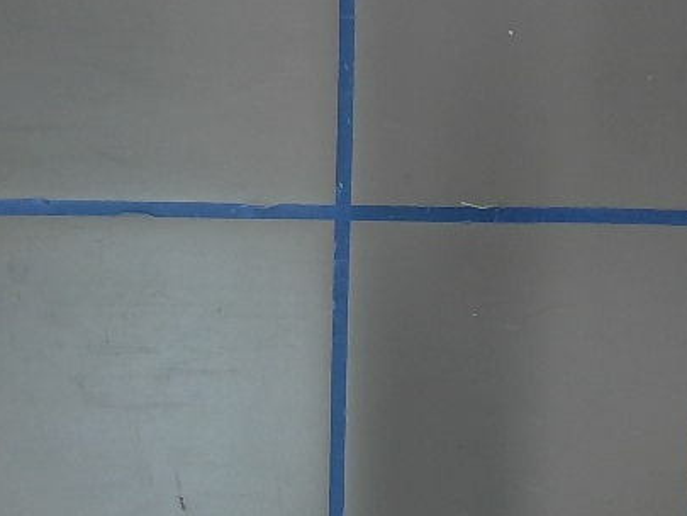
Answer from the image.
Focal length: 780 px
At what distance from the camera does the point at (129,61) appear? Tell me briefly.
Along the camera's viewing axis, the point at (129,61) is 49.4cm out.
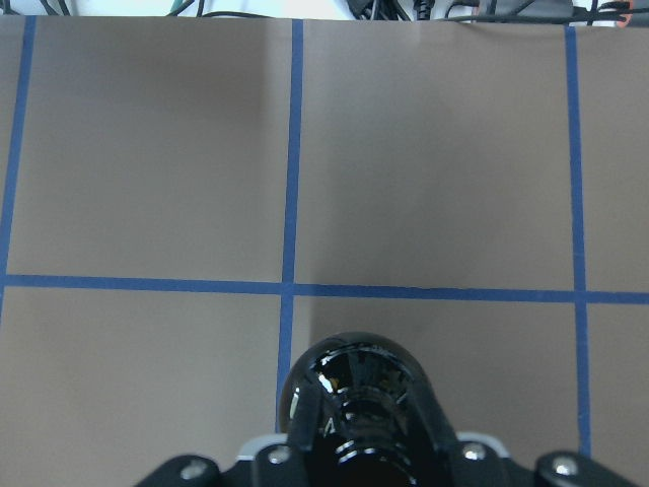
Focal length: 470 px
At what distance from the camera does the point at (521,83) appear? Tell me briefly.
Along the camera's viewing axis, the point at (521,83) is 40.7cm out.
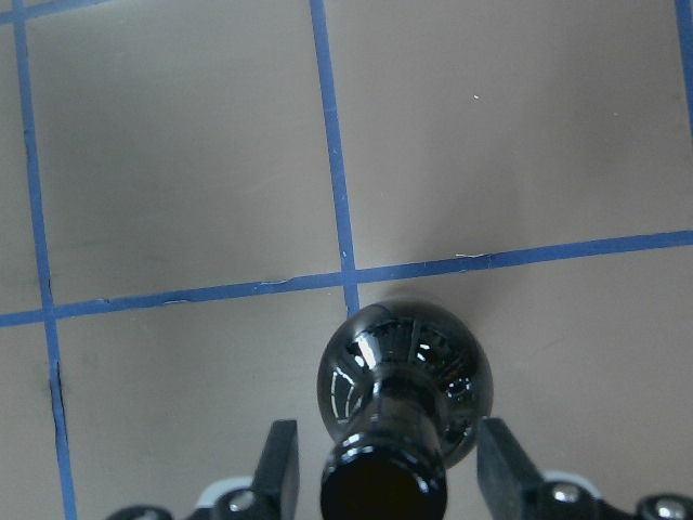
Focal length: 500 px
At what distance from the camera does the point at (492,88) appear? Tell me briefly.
Along the camera's viewing axis, the point at (492,88) is 34.7cm out.
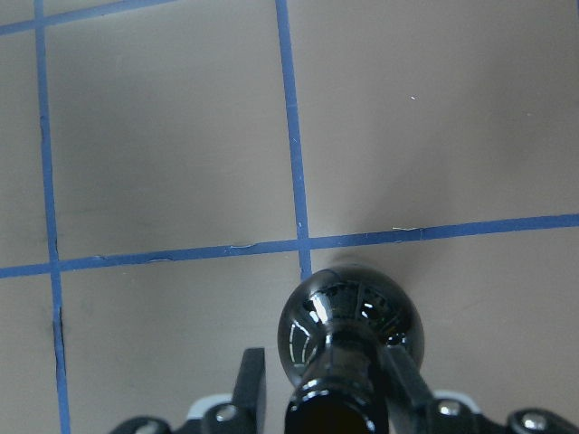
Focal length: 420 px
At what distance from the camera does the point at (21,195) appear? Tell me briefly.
Along the camera's viewing axis, the point at (21,195) is 40.6cm out.
